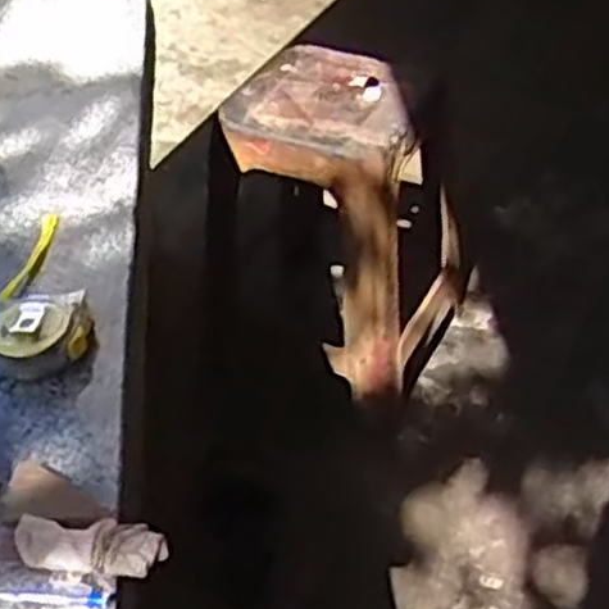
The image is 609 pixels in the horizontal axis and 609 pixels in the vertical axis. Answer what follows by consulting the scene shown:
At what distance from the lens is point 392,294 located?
53.17 inches

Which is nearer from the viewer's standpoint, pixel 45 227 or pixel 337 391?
pixel 45 227

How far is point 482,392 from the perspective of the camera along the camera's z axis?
4.871ft

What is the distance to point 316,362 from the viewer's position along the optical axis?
1.390 m

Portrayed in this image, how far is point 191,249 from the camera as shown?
153.6 centimetres

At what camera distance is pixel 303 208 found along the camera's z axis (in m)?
1.584

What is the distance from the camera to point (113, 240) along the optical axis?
79.0 centimetres

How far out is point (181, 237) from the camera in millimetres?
1536

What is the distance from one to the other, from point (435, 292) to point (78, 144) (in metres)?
0.731

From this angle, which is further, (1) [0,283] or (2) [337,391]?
(2) [337,391]

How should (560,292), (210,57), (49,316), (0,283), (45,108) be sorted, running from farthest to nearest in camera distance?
(210,57), (560,292), (45,108), (0,283), (49,316)

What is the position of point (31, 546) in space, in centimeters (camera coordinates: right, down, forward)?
(-15.8, 13.9, 56.4)

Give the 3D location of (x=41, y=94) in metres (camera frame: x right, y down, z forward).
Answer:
(-0.275, -0.219, 0.985)

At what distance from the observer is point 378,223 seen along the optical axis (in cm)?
128.0

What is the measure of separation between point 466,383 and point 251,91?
564mm

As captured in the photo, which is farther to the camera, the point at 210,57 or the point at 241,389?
the point at 210,57

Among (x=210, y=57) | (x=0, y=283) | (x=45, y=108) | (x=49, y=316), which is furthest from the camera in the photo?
(x=210, y=57)

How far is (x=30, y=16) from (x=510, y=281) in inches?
37.52

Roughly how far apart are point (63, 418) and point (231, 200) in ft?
3.080

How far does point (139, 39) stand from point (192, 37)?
1.431 m

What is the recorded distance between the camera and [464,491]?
1.350 m

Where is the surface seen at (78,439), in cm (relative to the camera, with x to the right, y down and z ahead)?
(-14.9, 8.8, 63.9)

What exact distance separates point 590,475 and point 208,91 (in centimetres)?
124.5
